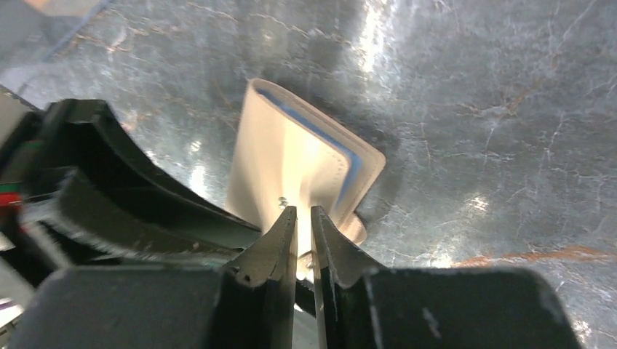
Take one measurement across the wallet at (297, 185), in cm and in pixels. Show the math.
True span: about 8.9 cm
Edge pixels: (236, 144), (365, 232)
Span in the image = sqrt((365 - 236)^2 + (232 - 144)^2) = 156 px
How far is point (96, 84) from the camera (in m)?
0.274
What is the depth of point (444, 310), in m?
0.031
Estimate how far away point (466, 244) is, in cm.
14.9
